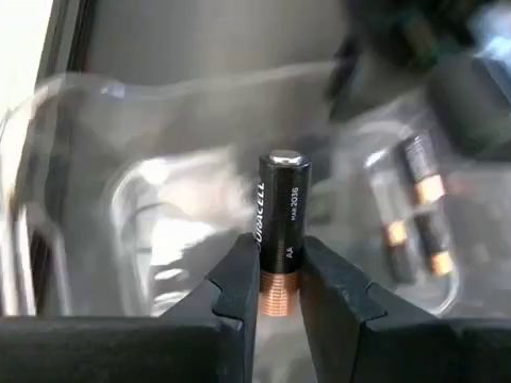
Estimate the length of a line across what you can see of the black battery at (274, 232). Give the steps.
Physical span ≈ 1.3 cm
Edges: (257, 231), (305, 235)
Span in the image = √((305 - 257)² + (235 - 231)²) = 48 px
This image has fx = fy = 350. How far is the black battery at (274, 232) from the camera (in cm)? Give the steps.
Distance from the camera = focal length · physical span / span in the image = 350 · 1.3 / 48 = 9.5 cm
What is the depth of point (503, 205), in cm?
25.7
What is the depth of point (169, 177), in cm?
24.8
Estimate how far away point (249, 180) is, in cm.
25.1
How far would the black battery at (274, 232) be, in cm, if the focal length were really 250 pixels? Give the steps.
Distance from the camera = focal length · physical span / span in the image = 250 · 1.3 / 48 = 6.8 cm
